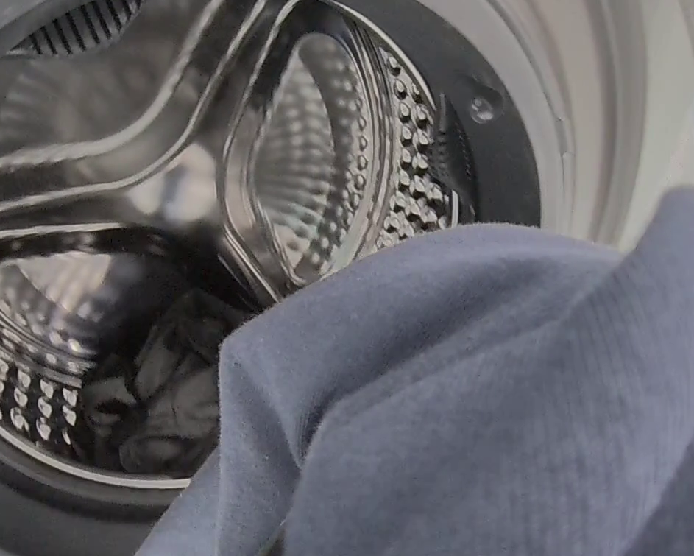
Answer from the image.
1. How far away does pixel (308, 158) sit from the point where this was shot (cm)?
Roughly 42.4 centimetres.
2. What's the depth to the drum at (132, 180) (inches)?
Roughly 12.3 inches.
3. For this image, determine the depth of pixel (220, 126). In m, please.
Roughly 0.329 metres.
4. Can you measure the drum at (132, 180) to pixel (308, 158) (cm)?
Roughly 19.1 centimetres.
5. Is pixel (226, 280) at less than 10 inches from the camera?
No.
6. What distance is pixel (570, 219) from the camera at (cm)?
Roughly 18.4 centimetres.
